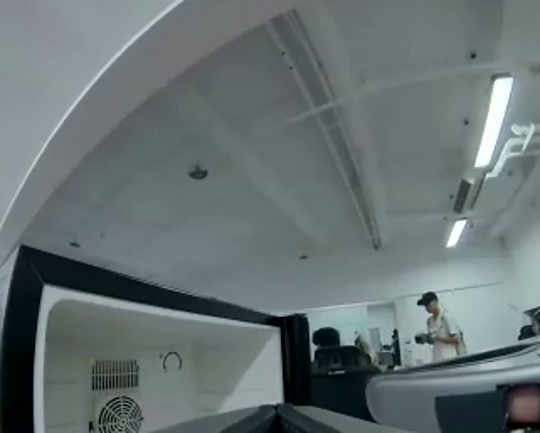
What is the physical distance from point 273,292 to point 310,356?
5006mm

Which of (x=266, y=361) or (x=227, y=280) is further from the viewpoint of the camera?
(x=227, y=280)

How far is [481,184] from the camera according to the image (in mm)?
2616

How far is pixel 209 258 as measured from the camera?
199.13 inches

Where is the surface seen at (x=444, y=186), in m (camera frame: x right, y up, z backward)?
(2.651, 0.581, -3.552)

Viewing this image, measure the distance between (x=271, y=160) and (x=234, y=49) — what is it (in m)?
1.39

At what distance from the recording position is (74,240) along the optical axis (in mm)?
3908

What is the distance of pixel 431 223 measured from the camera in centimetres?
447.6

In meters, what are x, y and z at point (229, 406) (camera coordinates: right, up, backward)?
(-0.077, -0.345, -0.376)

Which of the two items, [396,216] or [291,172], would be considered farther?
[396,216]

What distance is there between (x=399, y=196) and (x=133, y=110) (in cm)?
379.1

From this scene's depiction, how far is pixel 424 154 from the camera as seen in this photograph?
3034 mm

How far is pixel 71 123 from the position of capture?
3.389 feet

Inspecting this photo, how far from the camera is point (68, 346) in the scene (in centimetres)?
26.6

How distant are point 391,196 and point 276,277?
2826mm

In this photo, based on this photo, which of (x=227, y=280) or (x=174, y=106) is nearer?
(x=174, y=106)

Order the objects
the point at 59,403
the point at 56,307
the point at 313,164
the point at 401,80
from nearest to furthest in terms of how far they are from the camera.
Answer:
the point at 56,307 → the point at 59,403 → the point at 401,80 → the point at 313,164

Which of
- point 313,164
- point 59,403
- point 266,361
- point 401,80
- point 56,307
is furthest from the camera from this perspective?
point 313,164

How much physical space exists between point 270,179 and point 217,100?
1.28 metres

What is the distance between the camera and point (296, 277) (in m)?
5.25

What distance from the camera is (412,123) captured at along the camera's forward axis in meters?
2.66

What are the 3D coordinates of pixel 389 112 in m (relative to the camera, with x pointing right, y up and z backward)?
(1.220, 1.133, -2.556)

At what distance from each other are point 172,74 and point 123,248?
4376mm
